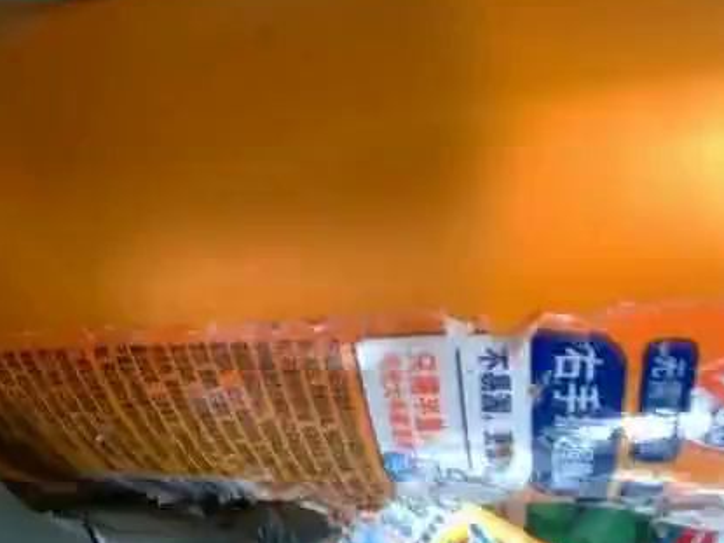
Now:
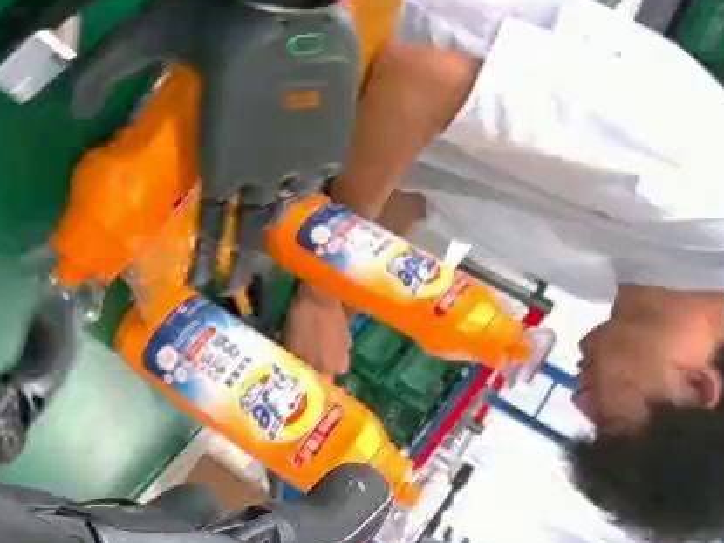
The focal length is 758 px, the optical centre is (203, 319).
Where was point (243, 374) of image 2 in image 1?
[435, 537]
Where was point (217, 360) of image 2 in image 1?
[401, 520]
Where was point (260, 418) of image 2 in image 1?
out of view
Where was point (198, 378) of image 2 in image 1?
[379, 541]
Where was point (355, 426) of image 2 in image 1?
out of view
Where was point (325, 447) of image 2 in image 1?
out of view
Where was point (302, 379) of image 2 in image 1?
out of view
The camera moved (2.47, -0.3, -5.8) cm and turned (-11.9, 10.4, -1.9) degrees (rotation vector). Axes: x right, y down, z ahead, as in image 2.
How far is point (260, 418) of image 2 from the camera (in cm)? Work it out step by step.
Same point in image 1: out of view, so can't triangulate
Estimated depth: about 55.7 cm
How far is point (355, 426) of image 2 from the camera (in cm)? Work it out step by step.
Same point in image 1: out of view, so can't triangulate
Estimated depth: about 54.6 cm
